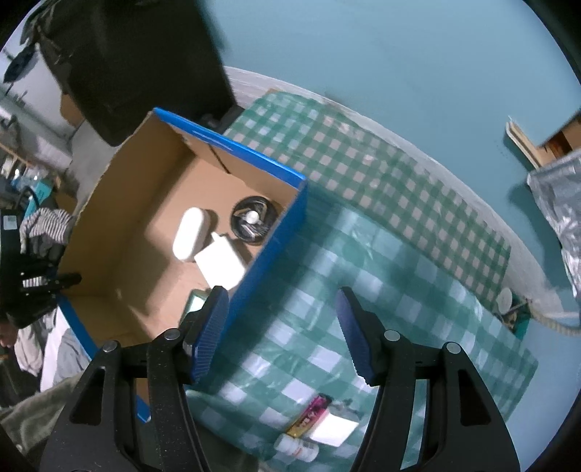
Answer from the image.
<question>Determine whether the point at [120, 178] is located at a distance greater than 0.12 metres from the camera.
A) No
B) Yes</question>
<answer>B</answer>
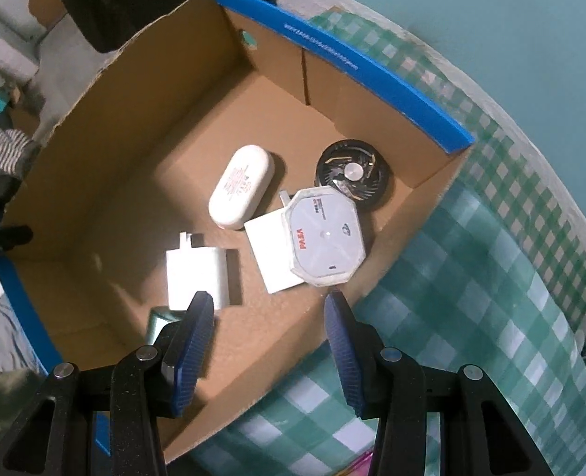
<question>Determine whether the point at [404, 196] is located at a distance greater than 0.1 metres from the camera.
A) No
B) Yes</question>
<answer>B</answer>
